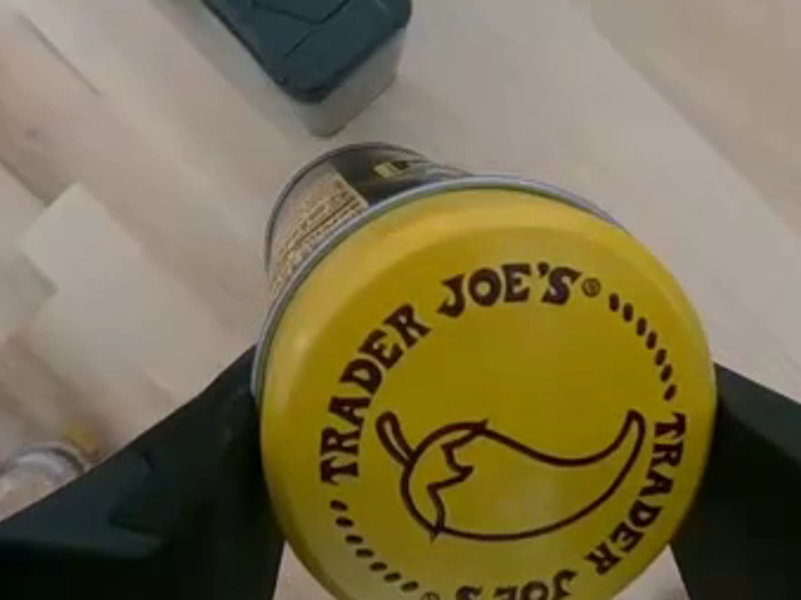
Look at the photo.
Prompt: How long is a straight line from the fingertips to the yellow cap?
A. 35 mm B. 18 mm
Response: A

